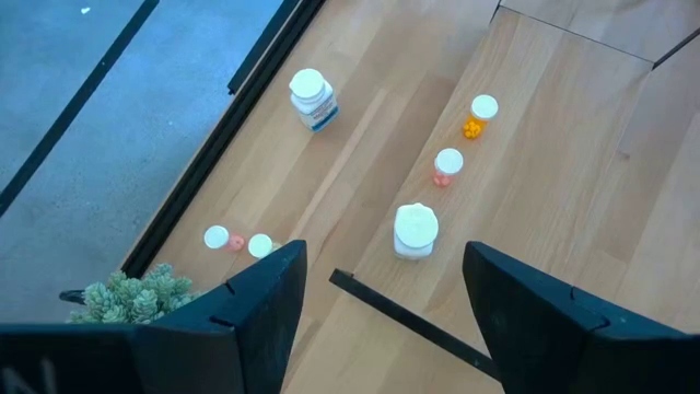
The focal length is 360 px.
### Taking the plant as the fixed target, in which direction, right or left, must the white bottle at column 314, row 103 travel within the frame?
left

### Is the white bottle under 0.09 metres across? Yes or no?
Yes

### If the robot picked up the white bottle and carried it over to the plant, would it move up or down in the image?
down

